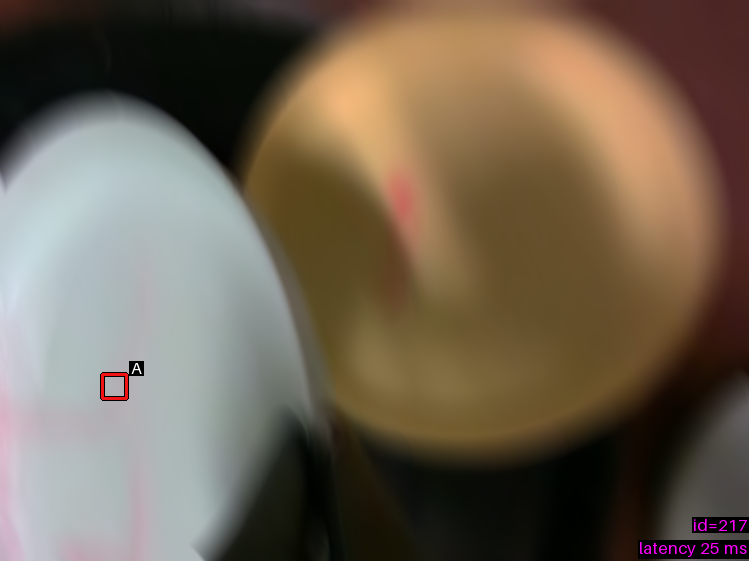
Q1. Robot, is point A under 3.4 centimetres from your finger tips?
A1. No.

